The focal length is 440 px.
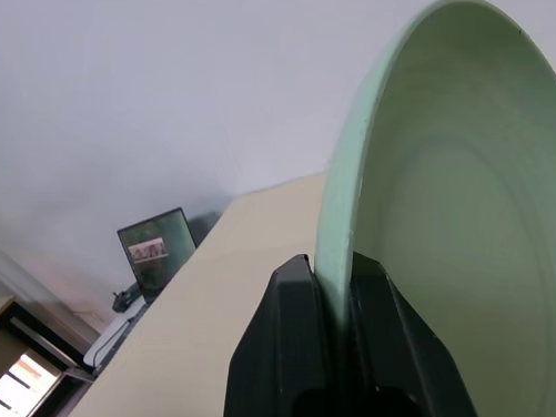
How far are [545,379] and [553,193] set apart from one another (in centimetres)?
7.8

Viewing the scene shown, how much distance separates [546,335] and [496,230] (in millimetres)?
52

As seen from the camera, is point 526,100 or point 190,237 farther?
point 190,237

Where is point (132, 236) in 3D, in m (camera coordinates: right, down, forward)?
(-0.356, 0.071, 1.081)

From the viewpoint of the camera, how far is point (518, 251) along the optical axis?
17.9cm

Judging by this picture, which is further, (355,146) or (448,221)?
(448,221)

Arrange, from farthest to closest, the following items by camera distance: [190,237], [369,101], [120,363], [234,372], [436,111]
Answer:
[190,237]
[120,363]
[436,111]
[369,101]
[234,372]

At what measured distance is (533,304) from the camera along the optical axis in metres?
0.179

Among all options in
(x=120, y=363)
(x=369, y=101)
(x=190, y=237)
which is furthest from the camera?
(x=190, y=237)

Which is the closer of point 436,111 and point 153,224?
point 436,111

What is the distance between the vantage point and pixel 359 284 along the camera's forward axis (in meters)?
0.075

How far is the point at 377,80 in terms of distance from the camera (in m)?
0.091

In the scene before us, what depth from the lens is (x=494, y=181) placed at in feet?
0.566

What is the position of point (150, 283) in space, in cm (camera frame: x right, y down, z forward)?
(-31.7, 18.8, 109.1)

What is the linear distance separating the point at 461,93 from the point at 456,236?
0.165ft

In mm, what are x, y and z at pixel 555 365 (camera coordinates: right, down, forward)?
(114, 64, 174)

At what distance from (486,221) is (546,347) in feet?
0.200

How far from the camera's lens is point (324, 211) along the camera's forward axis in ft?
0.279

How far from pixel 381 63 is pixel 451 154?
0.243 feet

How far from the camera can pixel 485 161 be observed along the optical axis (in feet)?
0.553

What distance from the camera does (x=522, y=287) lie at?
0.579 ft

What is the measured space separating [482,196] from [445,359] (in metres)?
0.118

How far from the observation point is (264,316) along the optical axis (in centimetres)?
7.1
